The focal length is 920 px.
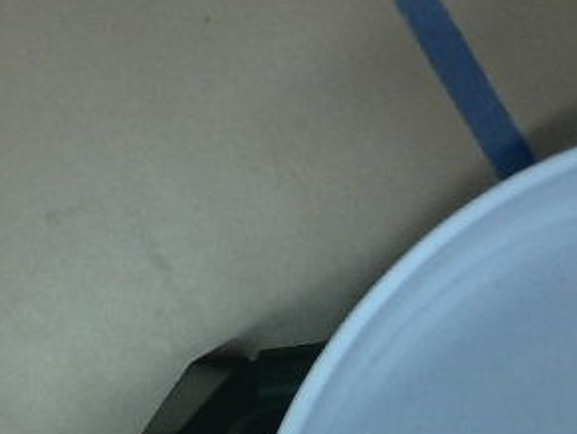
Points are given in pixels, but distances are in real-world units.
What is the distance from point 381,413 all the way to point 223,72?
9.6cm

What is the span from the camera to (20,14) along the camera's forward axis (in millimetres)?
239

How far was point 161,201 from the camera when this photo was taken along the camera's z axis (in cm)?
24.0

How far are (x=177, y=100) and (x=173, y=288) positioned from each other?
0.161 feet

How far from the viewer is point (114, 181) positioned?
0.789ft

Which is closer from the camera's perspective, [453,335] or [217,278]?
[453,335]

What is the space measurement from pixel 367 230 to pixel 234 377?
0.05 m

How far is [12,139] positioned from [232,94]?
0.06 meters

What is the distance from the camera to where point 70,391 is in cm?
24.4

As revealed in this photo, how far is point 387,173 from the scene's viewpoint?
23.8 cm

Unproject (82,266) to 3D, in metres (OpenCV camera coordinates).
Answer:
(-0.055, 0.013, 0.242)

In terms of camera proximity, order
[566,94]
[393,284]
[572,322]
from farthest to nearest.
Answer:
1. [566,94]
2. [572,322]
3. [393,284]

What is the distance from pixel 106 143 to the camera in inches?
9.45

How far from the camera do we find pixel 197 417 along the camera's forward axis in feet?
0.60

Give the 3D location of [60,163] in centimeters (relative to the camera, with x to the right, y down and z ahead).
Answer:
(-6.0, -1.4, 24.1)

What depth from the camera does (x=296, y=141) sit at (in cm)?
23.9

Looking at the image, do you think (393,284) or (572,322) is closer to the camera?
(393,284)

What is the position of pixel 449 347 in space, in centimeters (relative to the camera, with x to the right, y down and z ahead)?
(3.4, 2.8, 20.3)

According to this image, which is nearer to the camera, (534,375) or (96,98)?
(534,375)

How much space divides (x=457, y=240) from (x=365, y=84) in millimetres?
59

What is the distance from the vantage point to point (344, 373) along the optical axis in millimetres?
189

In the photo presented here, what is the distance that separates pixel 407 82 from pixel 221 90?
0.05 meters

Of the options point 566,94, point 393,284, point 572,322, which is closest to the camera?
point 393,284
